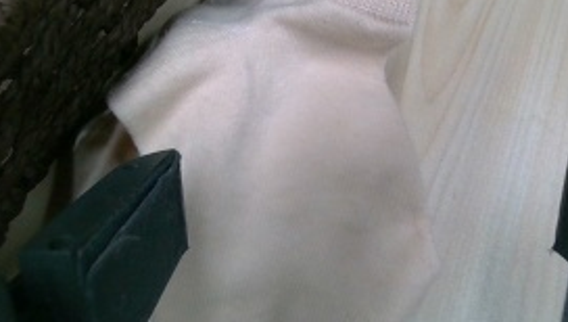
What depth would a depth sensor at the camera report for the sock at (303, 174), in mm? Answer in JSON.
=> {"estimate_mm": 152}
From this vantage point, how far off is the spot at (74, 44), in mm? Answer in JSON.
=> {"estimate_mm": 124}
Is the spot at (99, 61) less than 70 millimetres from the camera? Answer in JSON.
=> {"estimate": false}
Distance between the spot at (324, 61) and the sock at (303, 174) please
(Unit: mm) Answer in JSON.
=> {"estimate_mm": 38}
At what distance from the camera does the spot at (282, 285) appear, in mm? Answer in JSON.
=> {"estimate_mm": 145}
